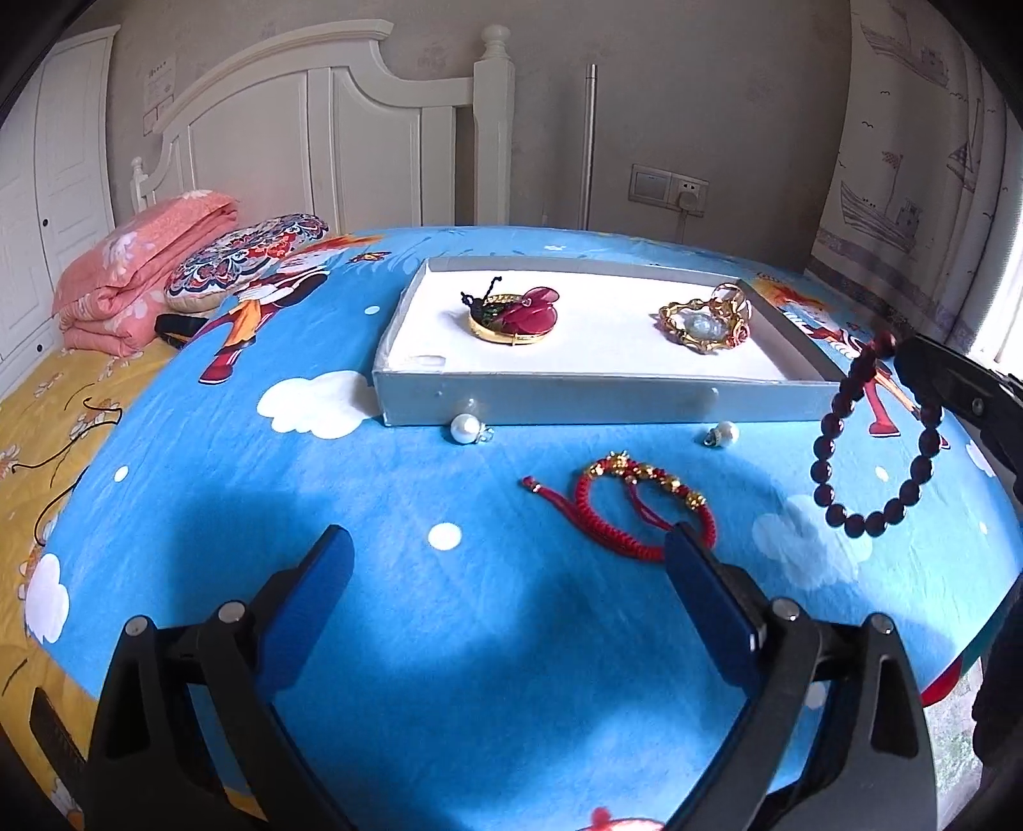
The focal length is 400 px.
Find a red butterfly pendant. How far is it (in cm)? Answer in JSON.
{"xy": [531, 316], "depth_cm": 24.4}
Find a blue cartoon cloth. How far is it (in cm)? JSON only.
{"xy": [495, 673], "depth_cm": 10.9}
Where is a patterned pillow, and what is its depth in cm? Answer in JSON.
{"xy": [243, 255], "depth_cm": 53.6}
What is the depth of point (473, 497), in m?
0.17
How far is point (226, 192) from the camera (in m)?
0.83
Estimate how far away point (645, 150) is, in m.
0.67
